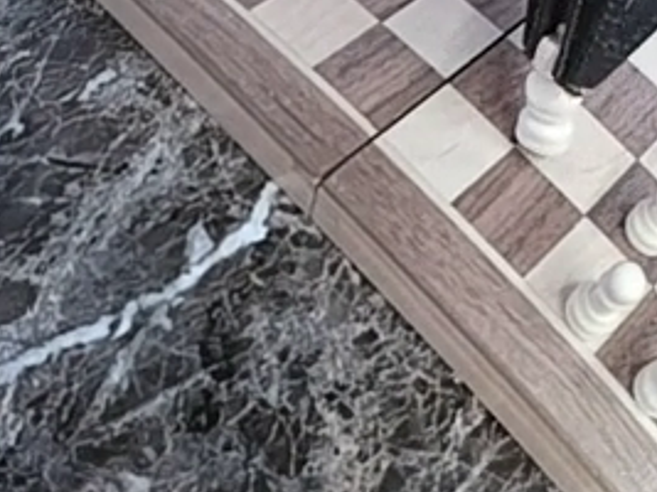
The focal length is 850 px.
viewer distance to pixel column 28, row 33 ... 27.7 centimeters
measured depth of pixel column 505, row 11 ... 27.6 centimeters
pixel column 136, row 97 camera depth ... 27.2 centimeters
depth of pixel column 230, row 195 ... 26.2 centimeters
distance pixel column 28, row 33 to pixel column 505, row 11 ... 16.6 centimeters
pixel column 188, row 323 observed depth ... 24.2 centimeters
estimated depth of pixel column 124, row 296 ... 24.3 centimeters
pixel column 505, row 190 observed depth ... 24.6 centimeters
